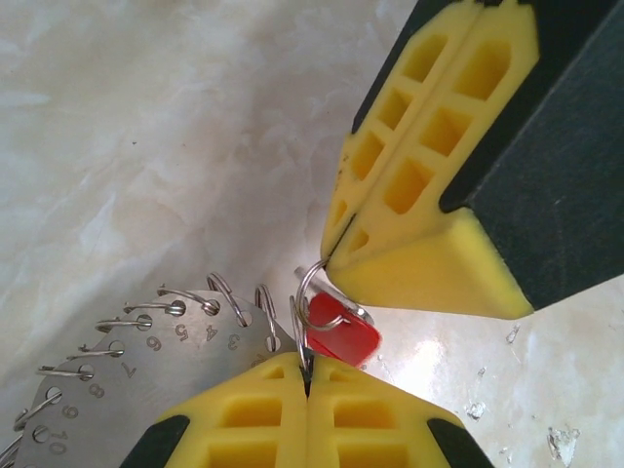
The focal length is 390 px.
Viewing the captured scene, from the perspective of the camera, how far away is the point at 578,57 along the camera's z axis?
1.96 inches

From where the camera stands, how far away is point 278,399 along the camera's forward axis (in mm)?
71

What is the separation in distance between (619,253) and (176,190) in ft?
0.45

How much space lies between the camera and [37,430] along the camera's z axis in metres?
0.10

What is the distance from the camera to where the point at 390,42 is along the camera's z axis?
0.708ft

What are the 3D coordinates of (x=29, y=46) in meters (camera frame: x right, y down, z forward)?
(-0.114, -0.079, 0.156)

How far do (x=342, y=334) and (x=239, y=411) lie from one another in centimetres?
6.0

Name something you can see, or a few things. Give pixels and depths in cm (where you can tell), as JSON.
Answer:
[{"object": "key", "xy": [343, 341], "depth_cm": 12.7}, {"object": "keyring", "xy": [127, 384]}]

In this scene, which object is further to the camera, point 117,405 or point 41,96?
point 41,96

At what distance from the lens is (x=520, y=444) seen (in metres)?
0.15

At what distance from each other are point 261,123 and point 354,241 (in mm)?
109

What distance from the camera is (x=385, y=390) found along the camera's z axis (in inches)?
2.90

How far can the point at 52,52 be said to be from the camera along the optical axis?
158mm

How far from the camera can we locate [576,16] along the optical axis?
0.170ft

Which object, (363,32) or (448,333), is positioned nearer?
(448,333)

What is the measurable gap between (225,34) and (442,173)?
16.2 centimetres

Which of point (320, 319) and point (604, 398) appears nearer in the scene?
point (320, 319)

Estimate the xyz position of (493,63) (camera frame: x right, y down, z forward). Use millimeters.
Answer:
(33, -30, 67)
